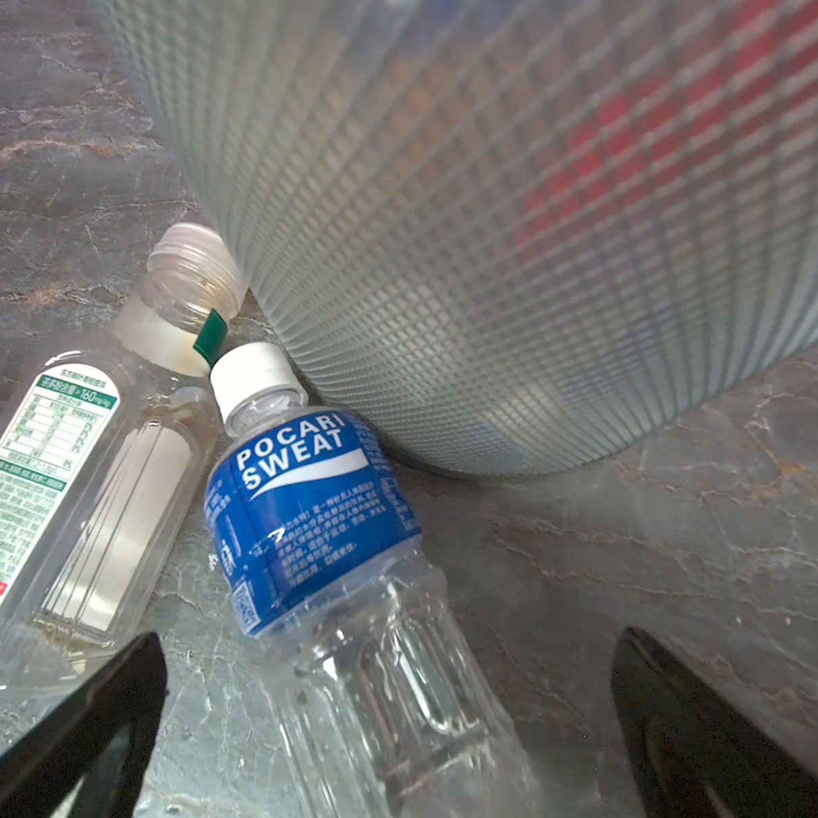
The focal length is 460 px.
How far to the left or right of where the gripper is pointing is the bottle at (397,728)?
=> 0.005 metres right
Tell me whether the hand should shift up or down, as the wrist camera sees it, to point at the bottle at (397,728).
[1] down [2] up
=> 1
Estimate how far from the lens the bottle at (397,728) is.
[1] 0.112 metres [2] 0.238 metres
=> 1
